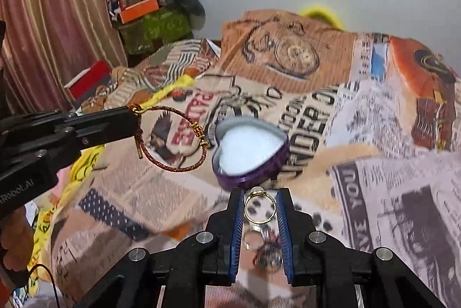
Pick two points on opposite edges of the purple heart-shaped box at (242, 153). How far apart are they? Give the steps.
Real size ≈ 9.6 cm
Endpoints: (213, 153), (289, 153)
Size in pixels = 289 - 213 = 76 px
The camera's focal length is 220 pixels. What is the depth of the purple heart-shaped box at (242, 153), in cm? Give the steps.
Depth = focal length * real size / size in pixels = 220 * 9.6 / 76 = 27.8 cm
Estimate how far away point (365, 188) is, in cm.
21.5
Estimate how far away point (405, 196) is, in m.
0.21
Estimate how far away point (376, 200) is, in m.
0.21
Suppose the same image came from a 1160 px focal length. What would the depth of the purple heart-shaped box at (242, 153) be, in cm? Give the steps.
Depth = focal length * real size / size in pixels = 1160 * 9.6 / 76 = 146.5 cm
